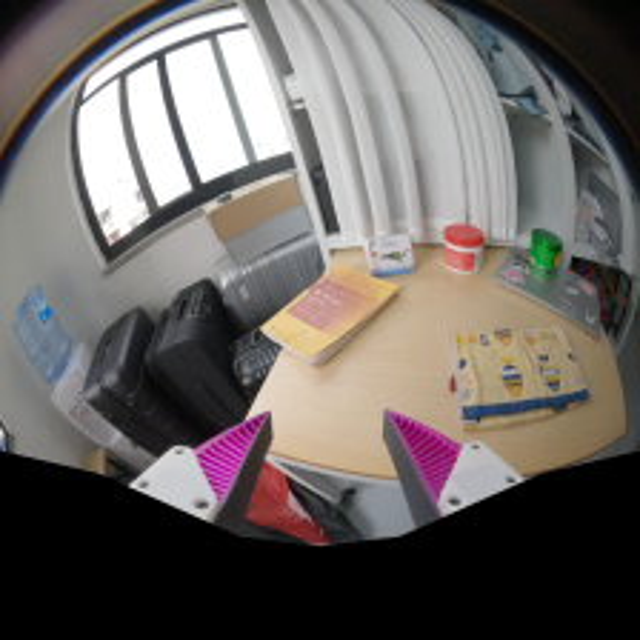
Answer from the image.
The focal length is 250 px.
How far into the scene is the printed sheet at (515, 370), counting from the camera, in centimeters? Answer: 27.9cm
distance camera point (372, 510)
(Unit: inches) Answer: 28.2in
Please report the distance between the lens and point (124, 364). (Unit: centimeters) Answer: 60.1cm
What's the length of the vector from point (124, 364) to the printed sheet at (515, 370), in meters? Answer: 0.974m
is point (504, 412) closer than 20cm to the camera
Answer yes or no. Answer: No
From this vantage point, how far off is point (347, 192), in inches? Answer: 20.3in
